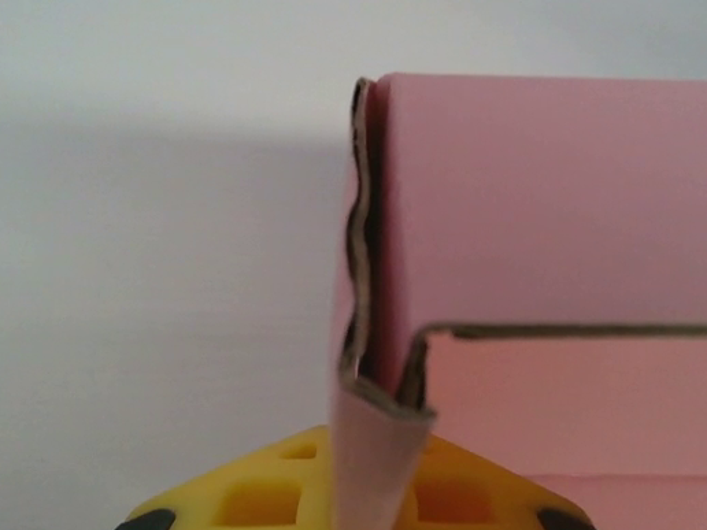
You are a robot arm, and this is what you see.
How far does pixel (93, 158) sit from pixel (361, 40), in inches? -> My estimate is 6.4 in.
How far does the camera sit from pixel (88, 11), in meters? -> It's roughly 0.256 m from the lens.
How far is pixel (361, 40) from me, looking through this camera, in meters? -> Looks like 0.303 m.
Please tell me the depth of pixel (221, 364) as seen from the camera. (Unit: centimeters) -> It's 19.7 cm away.
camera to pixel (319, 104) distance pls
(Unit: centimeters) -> Maybe 27.0 cm.
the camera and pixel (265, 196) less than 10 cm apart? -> No
